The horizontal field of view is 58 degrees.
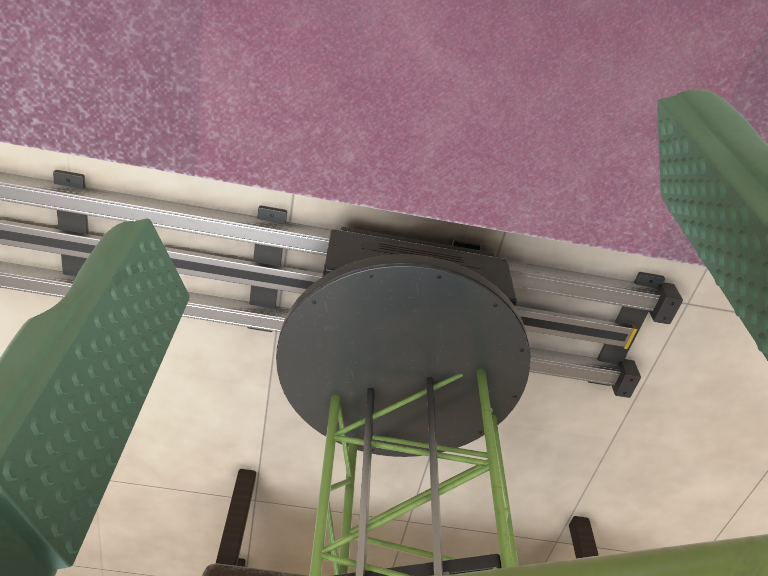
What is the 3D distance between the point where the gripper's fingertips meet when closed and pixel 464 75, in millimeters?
389

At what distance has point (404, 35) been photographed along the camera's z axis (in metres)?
0.490

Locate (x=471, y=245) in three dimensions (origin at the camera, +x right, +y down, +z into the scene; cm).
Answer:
(18.5, -9.0, 146.1)

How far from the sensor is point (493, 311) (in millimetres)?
1251

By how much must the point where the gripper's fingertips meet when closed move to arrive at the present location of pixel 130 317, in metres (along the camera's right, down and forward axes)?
(-0.052, 0.022, -0.012)

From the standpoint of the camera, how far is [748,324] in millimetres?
105

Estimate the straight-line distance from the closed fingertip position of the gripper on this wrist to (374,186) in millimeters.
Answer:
418

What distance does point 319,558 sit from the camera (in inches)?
42.58

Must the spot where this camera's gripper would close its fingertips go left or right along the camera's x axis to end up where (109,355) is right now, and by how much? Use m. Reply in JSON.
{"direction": "left", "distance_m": 0.052}

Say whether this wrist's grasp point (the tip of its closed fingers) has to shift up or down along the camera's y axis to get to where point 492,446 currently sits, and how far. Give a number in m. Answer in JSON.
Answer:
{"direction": "down", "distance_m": 0.285}

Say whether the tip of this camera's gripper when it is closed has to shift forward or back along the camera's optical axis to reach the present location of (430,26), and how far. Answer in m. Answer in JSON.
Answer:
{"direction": "forward", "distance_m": 0.340}

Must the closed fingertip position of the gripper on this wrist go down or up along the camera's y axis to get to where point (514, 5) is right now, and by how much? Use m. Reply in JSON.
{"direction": "up", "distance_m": 0.178}

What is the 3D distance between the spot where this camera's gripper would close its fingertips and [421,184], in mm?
417

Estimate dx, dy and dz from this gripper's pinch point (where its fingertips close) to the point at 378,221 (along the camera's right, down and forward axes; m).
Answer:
(-0.015, -0.123, 1.302)

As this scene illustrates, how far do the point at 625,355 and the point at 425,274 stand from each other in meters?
0.673

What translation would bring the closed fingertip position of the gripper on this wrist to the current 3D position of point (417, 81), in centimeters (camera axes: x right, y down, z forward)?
(2.1, -13.5, 36.3)

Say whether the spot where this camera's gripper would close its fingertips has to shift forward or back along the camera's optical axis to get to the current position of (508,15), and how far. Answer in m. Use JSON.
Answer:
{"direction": "forward", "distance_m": 0.335}

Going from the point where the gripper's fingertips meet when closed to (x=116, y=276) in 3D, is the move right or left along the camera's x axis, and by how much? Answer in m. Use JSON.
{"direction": "left", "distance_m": 0.054}

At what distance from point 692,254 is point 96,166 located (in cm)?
118.1

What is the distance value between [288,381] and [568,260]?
0.648m
